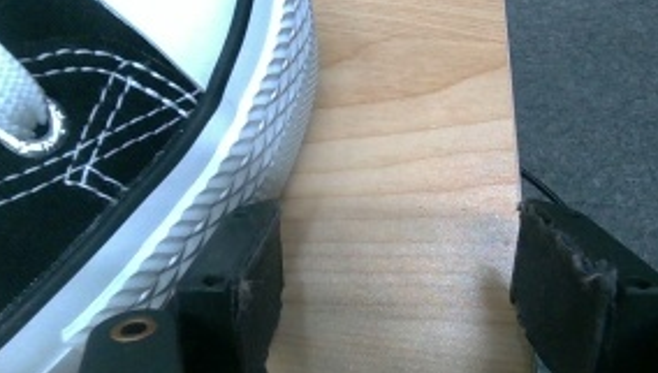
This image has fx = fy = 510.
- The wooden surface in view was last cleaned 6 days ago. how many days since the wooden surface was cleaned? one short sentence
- It was last cleaned 6 days ago.
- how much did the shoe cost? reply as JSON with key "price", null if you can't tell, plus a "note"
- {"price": null, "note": "can't tell the price from the photo"}
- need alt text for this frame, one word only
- Sneaker
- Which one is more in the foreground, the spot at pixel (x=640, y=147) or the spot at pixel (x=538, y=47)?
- The spot at pixel (x=640, y=147).
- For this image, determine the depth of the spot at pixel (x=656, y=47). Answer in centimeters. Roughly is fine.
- 90 cm.
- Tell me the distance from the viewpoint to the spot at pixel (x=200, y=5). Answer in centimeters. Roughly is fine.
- 13 cm.
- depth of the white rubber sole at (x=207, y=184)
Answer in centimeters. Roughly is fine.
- 9 cm.
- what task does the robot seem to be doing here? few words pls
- Reaching toward a shoe, maybe to grasp it
